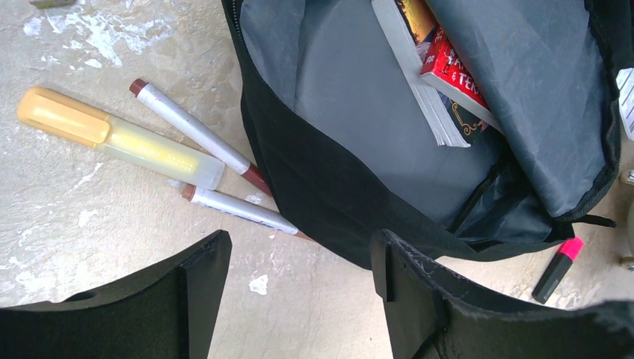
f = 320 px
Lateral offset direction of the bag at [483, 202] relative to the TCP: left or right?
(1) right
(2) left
1
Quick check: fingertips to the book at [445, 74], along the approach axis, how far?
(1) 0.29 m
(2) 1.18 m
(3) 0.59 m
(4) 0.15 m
4
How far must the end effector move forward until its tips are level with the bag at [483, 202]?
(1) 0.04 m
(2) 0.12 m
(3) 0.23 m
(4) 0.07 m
2
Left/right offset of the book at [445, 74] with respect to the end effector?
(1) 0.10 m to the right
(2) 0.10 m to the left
1
